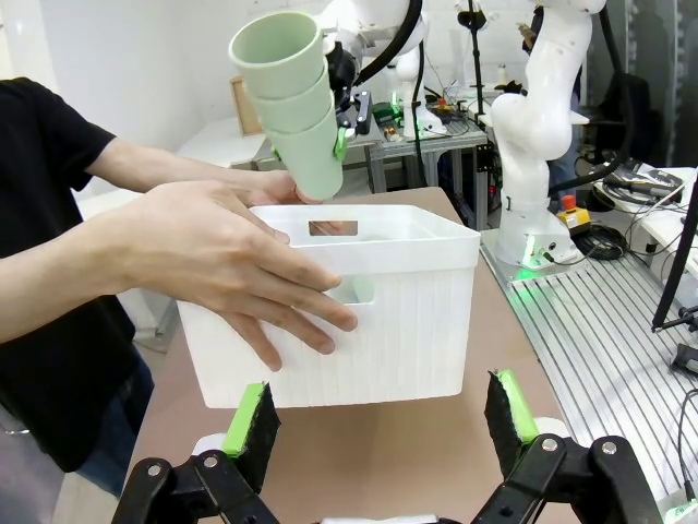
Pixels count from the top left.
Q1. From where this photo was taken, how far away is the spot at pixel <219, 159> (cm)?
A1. 195.3 cm.

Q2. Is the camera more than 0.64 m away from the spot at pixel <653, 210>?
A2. Yes.

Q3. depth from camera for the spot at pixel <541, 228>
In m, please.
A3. 0.872 m.

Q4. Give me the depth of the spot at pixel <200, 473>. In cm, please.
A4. 8.5 cm.

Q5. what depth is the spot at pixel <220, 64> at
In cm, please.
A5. 303.5 cm.

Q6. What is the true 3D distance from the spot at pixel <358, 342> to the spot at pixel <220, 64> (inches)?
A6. 138.3 in.

